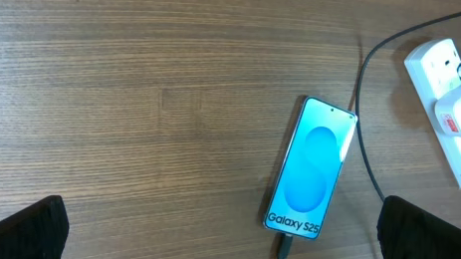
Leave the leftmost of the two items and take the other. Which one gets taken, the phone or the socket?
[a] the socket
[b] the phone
a
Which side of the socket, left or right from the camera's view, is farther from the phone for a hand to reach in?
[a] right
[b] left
a
